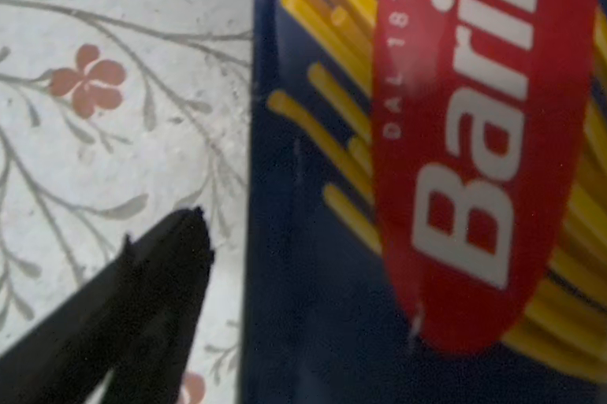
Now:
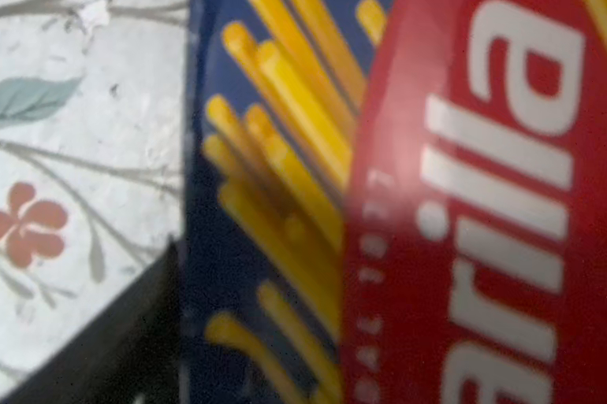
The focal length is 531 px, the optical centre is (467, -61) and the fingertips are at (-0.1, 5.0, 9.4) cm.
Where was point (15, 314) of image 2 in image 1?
[77, 158]
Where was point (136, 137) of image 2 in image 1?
[186, 8]
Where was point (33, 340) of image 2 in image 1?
[92, 180]
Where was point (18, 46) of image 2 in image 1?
out of view
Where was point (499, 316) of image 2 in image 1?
[488, 68]
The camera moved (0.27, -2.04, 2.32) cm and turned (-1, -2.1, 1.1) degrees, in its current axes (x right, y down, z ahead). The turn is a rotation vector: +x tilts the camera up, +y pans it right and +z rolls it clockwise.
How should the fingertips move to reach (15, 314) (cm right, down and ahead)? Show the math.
In image 1: (77, 158)
Lens distortion: small
Without the rotation = (77, 158) rotated by (1, 2.1, -1.1) degrees = (113, 149)
Shift in y = 149 - 314 = -165 px
Pixels from centre = 149 - (-61) = 210 px
Depth = (focal length · move down - pixels from centre · move ahead) / shift = (531 · (-2.04) - 210 · 2.32) / (-165) = (-1083.24 - 487.2) / (-165) = -1570.44 / (-165) = 9.5 cm
Right of the camera ≈ -8.1 cm
Down from the camera ≈ 6.3 cm
Offset = (right, down, depth) - fingertips = (-8.1, 6.3, 9.5) - (-0.1, 5.0, 9.4) = (-8.0, 1.3, 0.1) cm
Between the fingers? no
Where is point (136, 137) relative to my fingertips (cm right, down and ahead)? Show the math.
In image 1: (186, 8)
Lens distortion: small
Without the rotation = (186, 8) rotated by (1, 2.1, -1.1) degrees = (212, 3)
Shift in y = 3 - 137 = -134 px
Pixels from centre = 3 - (-61) = 64 px
Depth = (focal length · move down - pixels from centre · move ahead) / shift = (531 · (-2.04) - 64 · 2.32) / (-134) = (-1083.24 - 148.48) / (-134) = -1231.72 / (-134) = 9.2 cm
Right of the camera ≈ -5.7 cm
Down from the camera ≈ 3.2 cm
Offset = (right, down, depth) - fingertips = (-5.7, 3.2, 9.2) - (-0.1, 5.0, 9.4) = (-5.6, -1.8, -0.2) cm
Between the fingers? no
